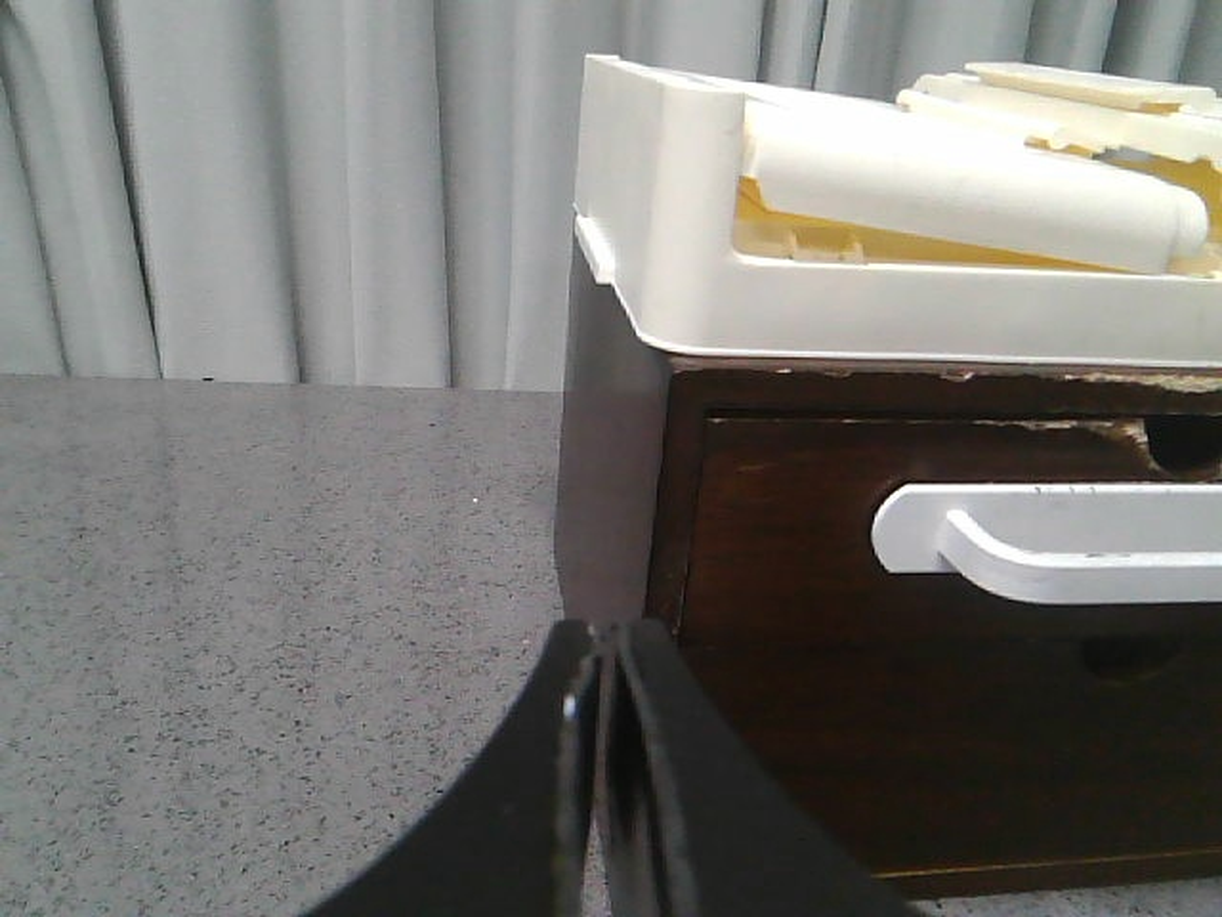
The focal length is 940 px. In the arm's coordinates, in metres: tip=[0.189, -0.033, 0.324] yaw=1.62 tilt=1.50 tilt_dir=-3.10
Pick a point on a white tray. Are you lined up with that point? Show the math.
White tray: pixel (669, 251)
Where the gripper would land if lowered straight down: below the picture
Offset right in the picture ≈ 0.019 m
Offset up in the picture ≈ 0.175 m
Picture right, in the arm's axes = (cos(yaw), sin(yaw)) = (cos(1.62), sin(1.62)) = (-0.049, 0.999)
Picture up, in the arm's axes = (-sin(yaw), cos(yaw)) = (-0.999, -0.049)
Move = offset right · picture right + offset up · picture up = 0.019 · (-0.049, 0.999) + 0.175 · (-0.999, -0.049) = (-0.176, 0.010) m
Goal = tip + move = (0.189, -0.033) + (-0.176, 0.010) = (0.013, -0.023) m
Length of the move = √((-0.176)² + 0.010²) = 0.176 m
Lined up (within 0.02 m)? 0.176 ≥ 0.02, so no
